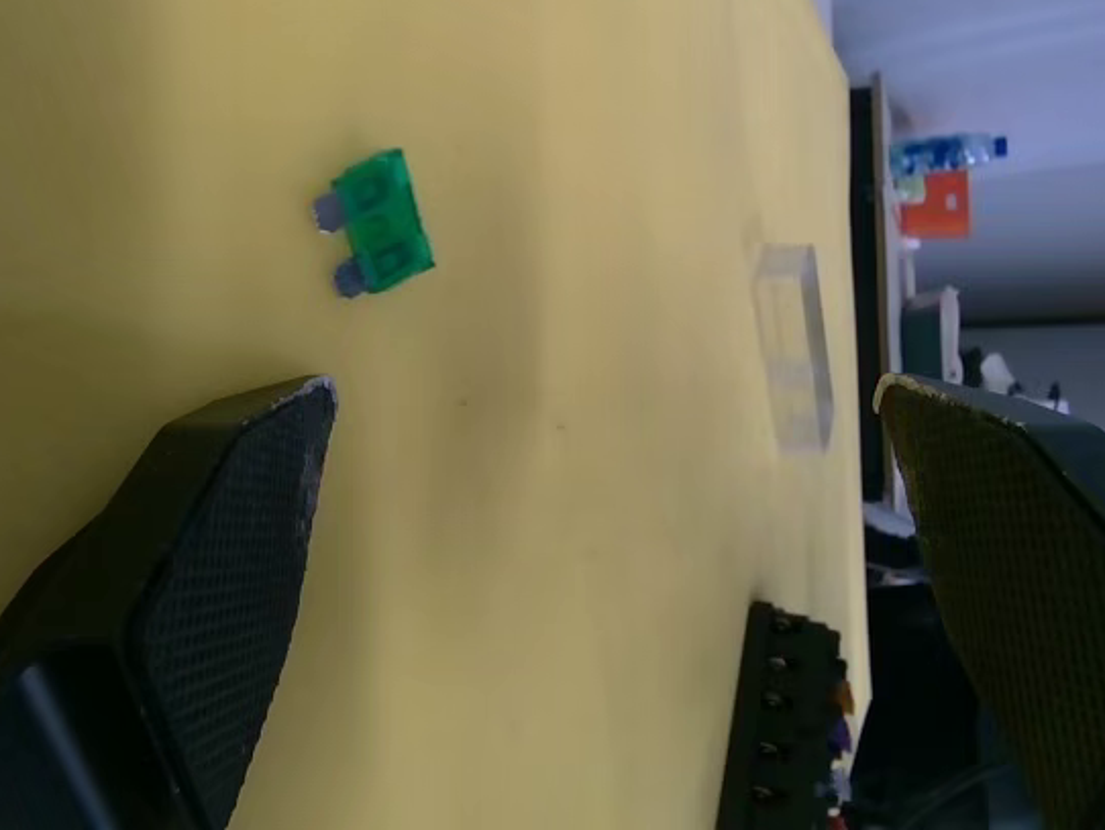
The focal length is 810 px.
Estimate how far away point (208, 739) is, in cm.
6.5
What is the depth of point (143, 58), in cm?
8.5
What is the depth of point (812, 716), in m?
0.271
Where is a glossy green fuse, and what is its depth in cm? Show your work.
Pixel: (384, 219)
Edges: (353, 164), (390, 289)
Apparent span = √((390 - 353)² + (289 - 164)²) = 130 px
Actual span ≈ 1.8 cm
Distance from the camera = focal length · actual span / apparent span = 810 · 1.8 / 130 = 11.2 cm
